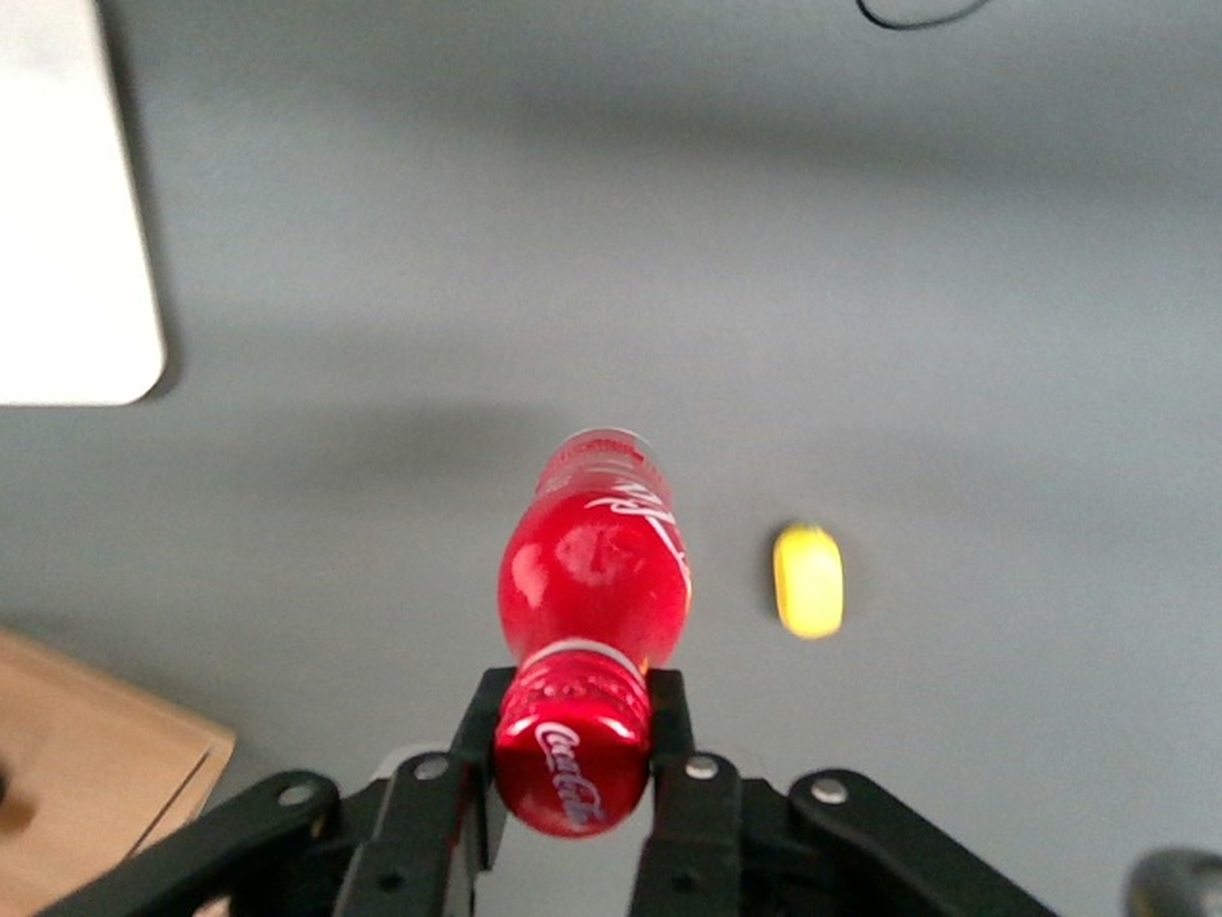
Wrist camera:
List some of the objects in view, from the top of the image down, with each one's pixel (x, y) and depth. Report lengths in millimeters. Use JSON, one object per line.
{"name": "white rectangular board", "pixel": [81, 323], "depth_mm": 479}
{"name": "yellow plastic capsule", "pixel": [808, 575], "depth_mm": 516}
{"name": "wooden box", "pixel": [96, 768], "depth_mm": 510}

